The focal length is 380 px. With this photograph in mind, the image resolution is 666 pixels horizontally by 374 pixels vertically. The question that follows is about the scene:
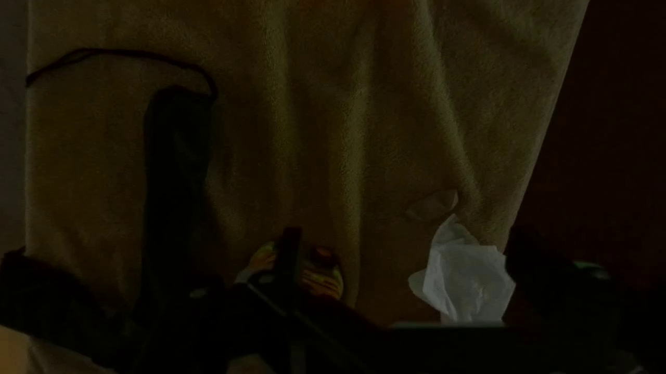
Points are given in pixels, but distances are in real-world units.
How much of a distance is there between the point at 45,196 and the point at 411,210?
451mm

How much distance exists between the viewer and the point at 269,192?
45.9cm

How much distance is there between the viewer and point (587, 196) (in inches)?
18.41

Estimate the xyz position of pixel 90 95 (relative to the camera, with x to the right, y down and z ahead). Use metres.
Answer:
(-0.288, -0.111, 0.449)

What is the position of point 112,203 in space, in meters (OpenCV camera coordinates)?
(-0.279, 0.017, 0.478)

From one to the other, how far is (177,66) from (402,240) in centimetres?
33.4

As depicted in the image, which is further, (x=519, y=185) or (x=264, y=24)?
(x=519, y=185)

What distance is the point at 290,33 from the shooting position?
42.0cm

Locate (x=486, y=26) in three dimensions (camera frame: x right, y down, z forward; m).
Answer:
(0.164, -0.178, 0.416)

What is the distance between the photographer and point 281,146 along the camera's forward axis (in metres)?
0.445

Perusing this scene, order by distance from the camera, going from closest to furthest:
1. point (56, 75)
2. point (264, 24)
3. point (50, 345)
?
1. point (264, 24)
2. point (56, 75)
3. point (50, 345)

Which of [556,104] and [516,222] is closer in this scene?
[556,104]

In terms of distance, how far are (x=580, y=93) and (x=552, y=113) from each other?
0.120ft

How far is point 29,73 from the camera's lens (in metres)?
0.446

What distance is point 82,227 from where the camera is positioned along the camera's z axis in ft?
1.585

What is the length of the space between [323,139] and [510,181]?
0.229 metres

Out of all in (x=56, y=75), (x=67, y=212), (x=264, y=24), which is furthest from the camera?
(x=67, y=212)

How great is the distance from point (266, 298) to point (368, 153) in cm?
35.5

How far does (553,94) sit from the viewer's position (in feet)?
1.428

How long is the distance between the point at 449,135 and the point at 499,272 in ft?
0.566

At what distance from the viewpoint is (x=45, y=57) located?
1.444 ft

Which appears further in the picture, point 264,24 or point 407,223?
point 407,223

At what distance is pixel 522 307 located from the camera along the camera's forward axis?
49.8cm
